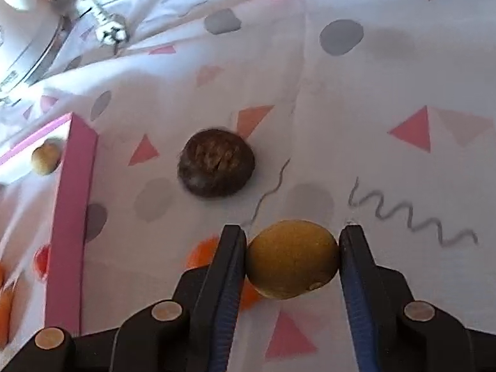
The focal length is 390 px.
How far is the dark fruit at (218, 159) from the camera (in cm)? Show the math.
True size: about 4.2 cm
Opposite edges: (198, 197), (233, 132)
Size in pixels = sqrt((233 - 198)^2 + (197 - 132)^2) = 74 px
Distance = focal length * true size / size in pixels = 390 * 4.2 / 74 = 22.1 cm
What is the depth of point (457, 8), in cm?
22.9
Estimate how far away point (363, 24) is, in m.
0.253
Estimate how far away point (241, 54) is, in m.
0.284
